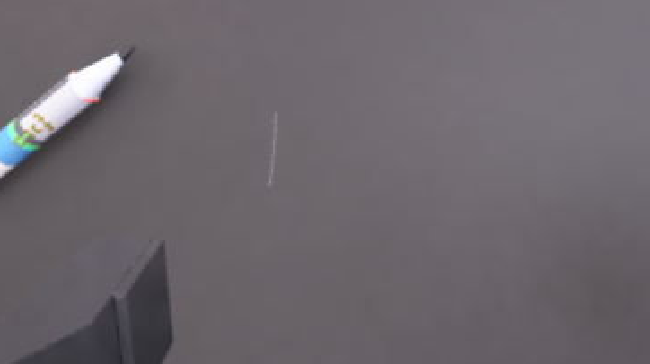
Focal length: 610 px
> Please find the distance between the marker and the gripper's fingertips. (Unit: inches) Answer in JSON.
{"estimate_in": 9.1}
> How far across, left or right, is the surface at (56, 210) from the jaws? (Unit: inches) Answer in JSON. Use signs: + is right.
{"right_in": -6.0}
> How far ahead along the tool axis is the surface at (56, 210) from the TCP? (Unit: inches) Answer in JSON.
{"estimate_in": 6.3}
